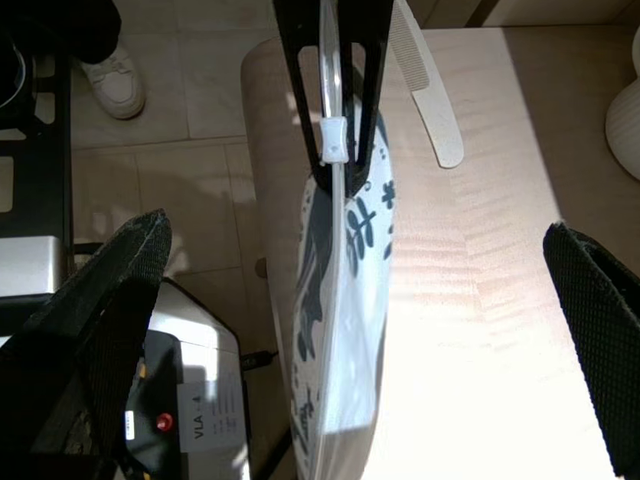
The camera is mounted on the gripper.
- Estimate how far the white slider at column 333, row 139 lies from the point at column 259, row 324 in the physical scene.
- 0.960 metres
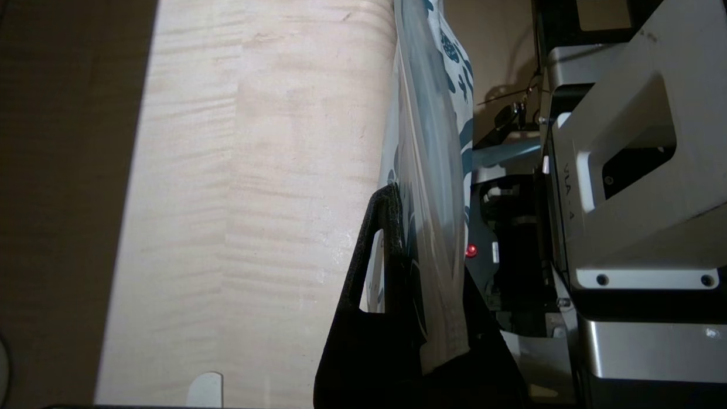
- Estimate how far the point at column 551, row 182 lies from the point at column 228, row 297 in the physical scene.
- 0.373 metres
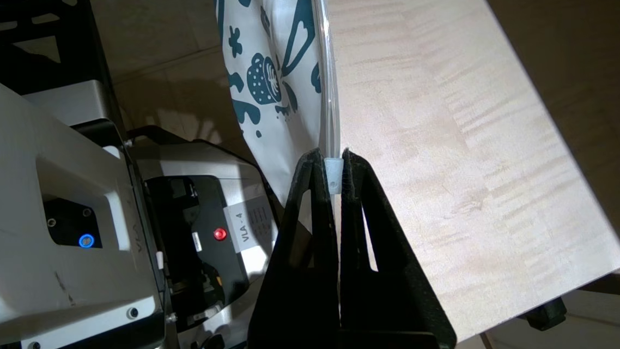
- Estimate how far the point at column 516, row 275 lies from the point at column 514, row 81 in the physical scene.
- 0.163 metres
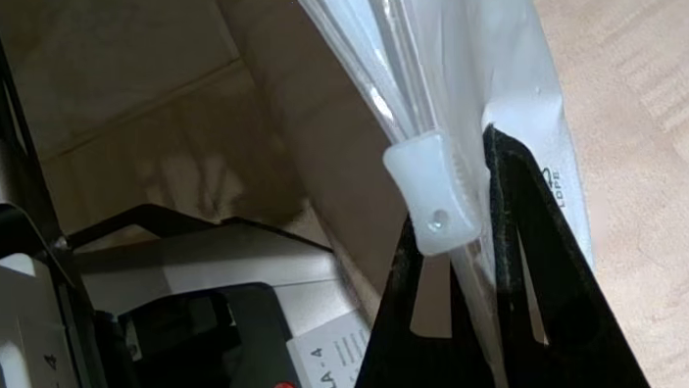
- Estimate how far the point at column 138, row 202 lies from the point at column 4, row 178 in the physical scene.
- 0.721 metres
